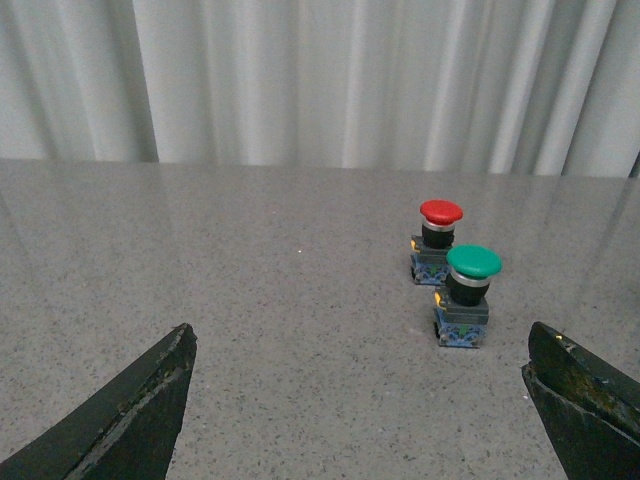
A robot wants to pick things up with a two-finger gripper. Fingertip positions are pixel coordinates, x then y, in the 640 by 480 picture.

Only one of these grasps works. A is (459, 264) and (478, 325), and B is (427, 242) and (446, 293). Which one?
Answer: A

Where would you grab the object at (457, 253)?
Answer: [[426, 281], [509, 302]]

